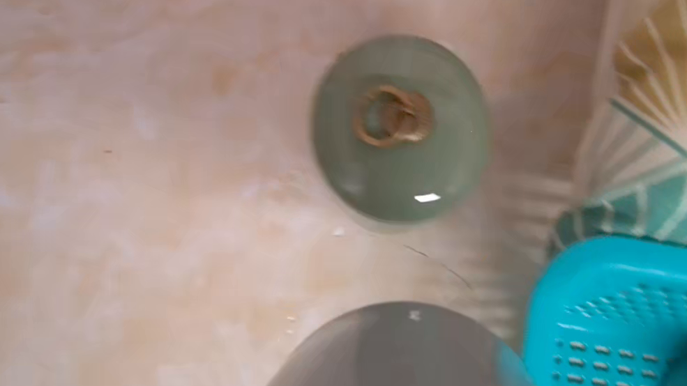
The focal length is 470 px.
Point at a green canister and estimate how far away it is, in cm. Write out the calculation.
Location: (402, 128)
Edges: (358, 45), (442, 212)
Apparent size = sqrt((442 - 358)^2 + (212 - 45)^2) = 187 px
Real size ≈ 7.7 cm
Distance from the camera = focal length * real size / apparent size = 470 * 7.7 / 187 = 19.4 cm
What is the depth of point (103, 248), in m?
0.270
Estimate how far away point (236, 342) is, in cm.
27.1
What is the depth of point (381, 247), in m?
0.282
